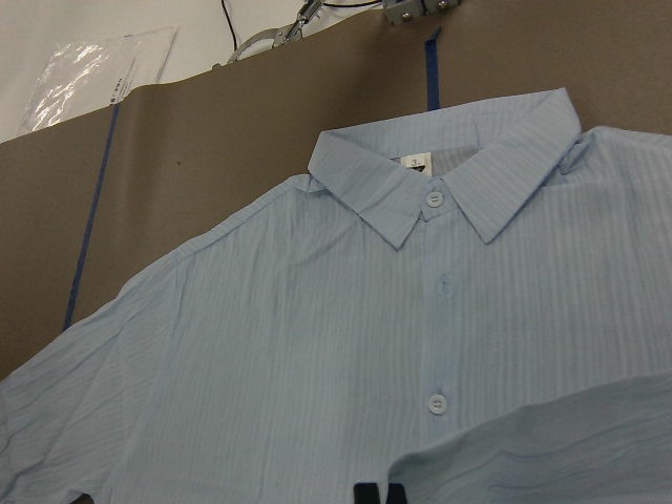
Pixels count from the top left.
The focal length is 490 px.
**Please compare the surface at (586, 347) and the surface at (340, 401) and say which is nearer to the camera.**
The surface at (586, 347).

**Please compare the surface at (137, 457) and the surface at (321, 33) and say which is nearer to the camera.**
The surface at (137, 457).

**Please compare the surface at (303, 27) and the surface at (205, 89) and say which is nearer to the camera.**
The surface at (205, 89).

